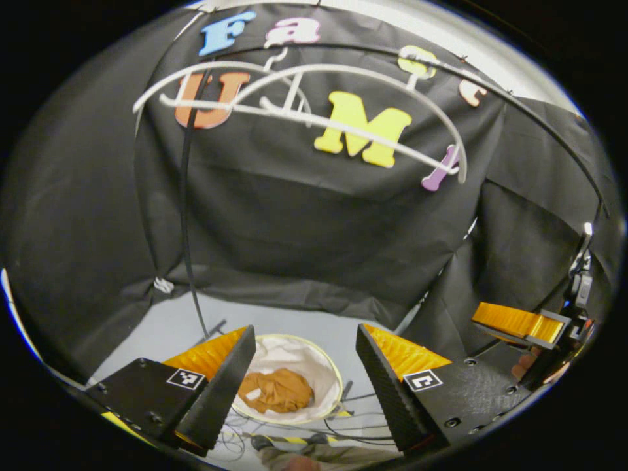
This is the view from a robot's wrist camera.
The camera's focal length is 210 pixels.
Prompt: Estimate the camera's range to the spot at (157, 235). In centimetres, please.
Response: 86.8 centimetres

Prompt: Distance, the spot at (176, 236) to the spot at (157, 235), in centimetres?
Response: 11.9 centimetres

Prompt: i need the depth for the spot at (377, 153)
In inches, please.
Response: 27.4 inches

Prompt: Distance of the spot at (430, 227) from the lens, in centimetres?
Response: 89.0 centimetres

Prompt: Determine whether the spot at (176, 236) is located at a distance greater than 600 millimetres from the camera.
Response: yes

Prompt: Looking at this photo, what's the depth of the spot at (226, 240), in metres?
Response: 0.892 metres

